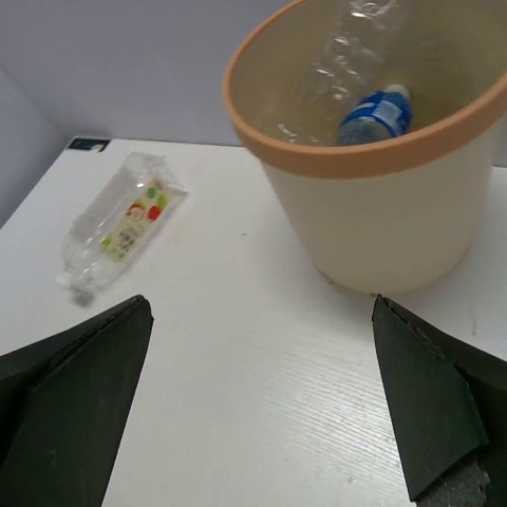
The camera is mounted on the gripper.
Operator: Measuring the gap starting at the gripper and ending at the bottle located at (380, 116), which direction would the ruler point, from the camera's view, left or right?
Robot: right
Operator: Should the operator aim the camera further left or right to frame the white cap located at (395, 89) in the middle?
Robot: right
